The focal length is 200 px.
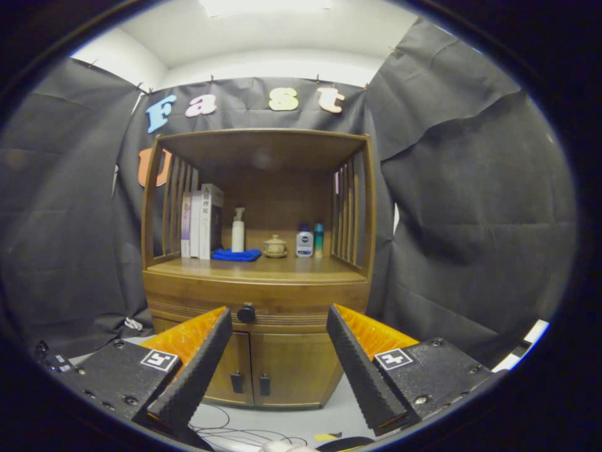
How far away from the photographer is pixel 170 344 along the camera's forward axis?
0.238 ft

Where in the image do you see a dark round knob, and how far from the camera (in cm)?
[246, 313], 36.2 cm

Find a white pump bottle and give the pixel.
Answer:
[237, 231]

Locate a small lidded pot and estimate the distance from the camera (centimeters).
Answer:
[274,247], 68.2 centimeters

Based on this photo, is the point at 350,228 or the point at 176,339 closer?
the point at 176,339

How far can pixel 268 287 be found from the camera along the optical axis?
1.318ft

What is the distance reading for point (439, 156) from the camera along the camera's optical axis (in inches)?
24.54

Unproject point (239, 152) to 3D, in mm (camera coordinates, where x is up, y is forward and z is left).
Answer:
(252, 541, 176)

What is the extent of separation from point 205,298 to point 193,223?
0.992ft

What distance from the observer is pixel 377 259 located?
105.3cm

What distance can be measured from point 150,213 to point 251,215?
0.395 meters

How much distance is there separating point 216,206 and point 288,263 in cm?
32.4

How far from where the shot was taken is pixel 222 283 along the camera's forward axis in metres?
0.391

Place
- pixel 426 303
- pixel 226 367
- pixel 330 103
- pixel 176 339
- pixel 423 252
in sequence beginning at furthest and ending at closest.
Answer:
pixel 330 103 → pixel 423 252 → pixel 426 303 → pixel 226 367 → pixel 176 339

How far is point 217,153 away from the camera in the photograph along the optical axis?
0.538 meters

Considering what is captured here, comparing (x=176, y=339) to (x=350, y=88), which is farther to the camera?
(x=350, y=88)

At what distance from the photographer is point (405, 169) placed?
2.941 ft

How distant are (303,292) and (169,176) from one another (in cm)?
51.1

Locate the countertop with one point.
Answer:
(263, 269)

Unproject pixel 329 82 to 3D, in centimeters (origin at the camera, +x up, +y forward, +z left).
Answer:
(123.4, 112.4, -25.4)

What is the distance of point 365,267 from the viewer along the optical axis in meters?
0.442
